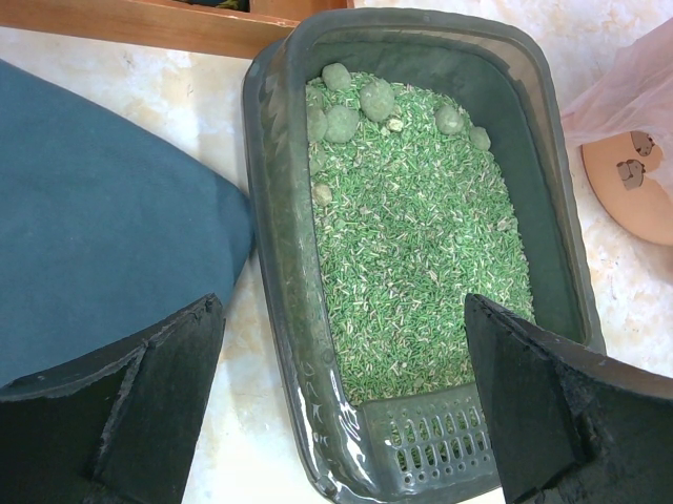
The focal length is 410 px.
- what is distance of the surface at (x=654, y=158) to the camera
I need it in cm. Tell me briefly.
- Looking through the camera, the surface at (x=654, y=158) is about 37.8 cm away.
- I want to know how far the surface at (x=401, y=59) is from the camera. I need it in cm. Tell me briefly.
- From the lens, the surface at (x=401, y=59) is about 36.1 cm away.
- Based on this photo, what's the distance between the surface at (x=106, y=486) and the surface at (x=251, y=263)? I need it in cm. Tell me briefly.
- As the crow flies, the surface at (x=106, y=486) to the surface at (x=251, y=263) is 25.4 cm.
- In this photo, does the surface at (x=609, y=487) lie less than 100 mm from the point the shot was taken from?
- Yes.
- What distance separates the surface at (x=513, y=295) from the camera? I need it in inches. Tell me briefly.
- In camera coordinates, the surface at (x=513, y=295) has a depth of 14.4 in.
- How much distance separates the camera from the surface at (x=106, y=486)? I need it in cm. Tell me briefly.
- From the lens, the surface at (x=106, y=486) is about 7.8 cm away.
